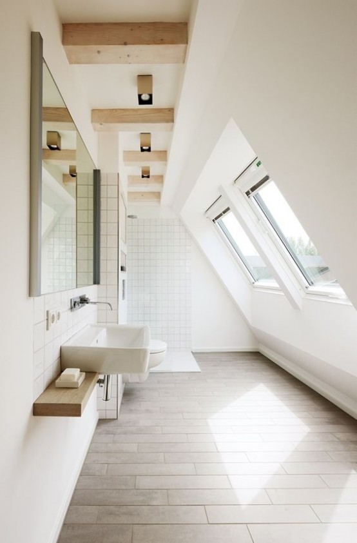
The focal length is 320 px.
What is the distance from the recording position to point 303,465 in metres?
2.15

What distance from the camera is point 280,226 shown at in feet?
10.3

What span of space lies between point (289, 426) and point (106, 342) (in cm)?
170

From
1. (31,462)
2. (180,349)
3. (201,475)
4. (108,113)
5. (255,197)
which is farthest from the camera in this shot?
(180,349)

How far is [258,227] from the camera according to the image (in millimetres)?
3404

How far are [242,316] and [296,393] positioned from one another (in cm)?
181

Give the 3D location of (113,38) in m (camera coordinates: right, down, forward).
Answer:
(-0.35, -1.25, 1.72)

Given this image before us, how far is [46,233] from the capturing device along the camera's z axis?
1.48 m

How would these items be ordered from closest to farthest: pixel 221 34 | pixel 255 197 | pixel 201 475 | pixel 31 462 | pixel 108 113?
pixel 31 462, pixel 221 34, pixel 201 475, pixel 108 113, pixel 255 197

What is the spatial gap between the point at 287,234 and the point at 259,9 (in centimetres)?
208

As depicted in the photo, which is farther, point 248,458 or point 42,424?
point 248,458

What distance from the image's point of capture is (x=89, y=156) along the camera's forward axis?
2482 millimetres

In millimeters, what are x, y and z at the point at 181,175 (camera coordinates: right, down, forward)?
(33, -1096, 3660)

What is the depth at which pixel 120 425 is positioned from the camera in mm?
2699

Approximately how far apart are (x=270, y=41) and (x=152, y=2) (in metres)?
0.73

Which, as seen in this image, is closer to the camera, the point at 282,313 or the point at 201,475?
the point at 201,475

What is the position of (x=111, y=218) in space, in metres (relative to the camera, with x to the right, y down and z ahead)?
(-0.60, -0.47, 2.89)

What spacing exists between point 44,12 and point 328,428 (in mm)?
3332

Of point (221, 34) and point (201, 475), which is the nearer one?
point (221, 34)

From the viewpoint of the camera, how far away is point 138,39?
5.64 ft

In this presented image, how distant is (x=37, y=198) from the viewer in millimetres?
1311

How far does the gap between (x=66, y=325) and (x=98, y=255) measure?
1.00m

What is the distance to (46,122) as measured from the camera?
1.45 meters
